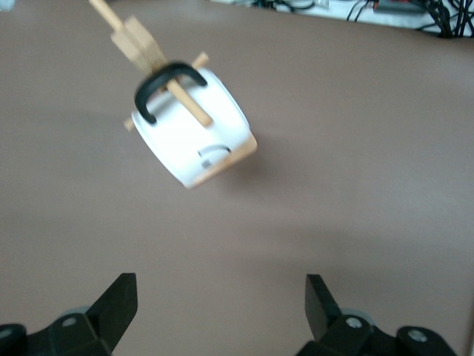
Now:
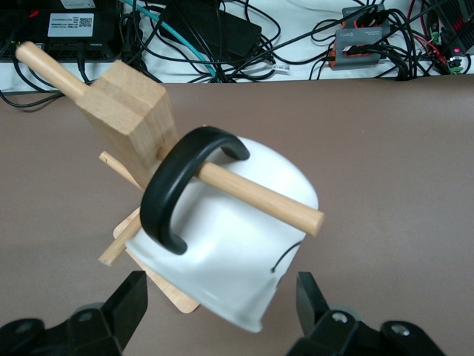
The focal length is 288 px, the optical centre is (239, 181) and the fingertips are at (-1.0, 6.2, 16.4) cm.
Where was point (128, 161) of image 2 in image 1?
[139, 71]
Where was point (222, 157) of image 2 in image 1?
[191, 81]
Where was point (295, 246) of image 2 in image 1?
[224, 148]
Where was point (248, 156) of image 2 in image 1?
[205, 84]
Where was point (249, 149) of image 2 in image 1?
[207, 79]
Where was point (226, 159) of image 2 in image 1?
[192, 82]
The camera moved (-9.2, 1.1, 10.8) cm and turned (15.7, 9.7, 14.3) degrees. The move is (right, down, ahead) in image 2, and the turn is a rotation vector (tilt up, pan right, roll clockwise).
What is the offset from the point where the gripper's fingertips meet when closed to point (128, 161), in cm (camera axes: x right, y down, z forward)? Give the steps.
Same point in image 1: (139, 71)
Lens distortion: small
Corrected for the turn = (139, 71) rotated by (-15.7, -9.7, -14.3) degrees = (72, 183)
Shift in x = 72 - 128 = -56 px
Pixels from centre = 72 - 239 = -167 px
Depth = (focal length × move right - pixels from centre × move ahead) / shift = (288 × (-9.2) - (-167) × 10.8) / (-56) = (-2649.6 - (-1803.6)) / (-56) = -846 / (-56) = 15.1 cm
Right of the camera = (x - centre x) × depth / focal length = (128 - 239) × 15.1 / 288 = -5.8 cm
Down from the camera = (y - centre y) × depth / focal length = (161 - 181) × 15.1 / 288 = -1.0 cm
Offset = (right, down, depth) - fingertips = (-5.8, -1.0, 15.1) - (-1.0, 6.2, 16.4) = (-4.8, -7.2, -1.3) cm
Between the fingers? no
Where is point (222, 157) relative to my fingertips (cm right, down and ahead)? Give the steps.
Same point in image 1: (191, 81)
Lens distortion: small
Corrected for the turn = (191, 81) rotated by (-15.7, -9.7, -14.3) degrees = (129, 181)
Shift in x = 129 - 222 = -93 px
Pixels from centre = 129 - 239 = -110 px
Depth = (focal length × move right - pixels from centre × move ahead) / shift = (288 × (-9.2) - (-110) × 10.8) / (-93) = (-2649.6 - (-1188)) / (-93) = -1461.6 / (-93) = 15.7 cm
Right of the camera = (x - centre x) × depth / focal length = (222 - 239) × 15.7 / 288 = -0.9 cm
Down from the camera = (y - centre y) × depth / focal length = (157 - 181) × 15.7 / 288 = -1.3 cm
Offset = (right, down, depth) - fingertips = (-0.9, -1.3, 15.7) - (-1.0, 6.2, 16.4) = (0.1, -7.5, -0.7) cm
Between the fingers? no
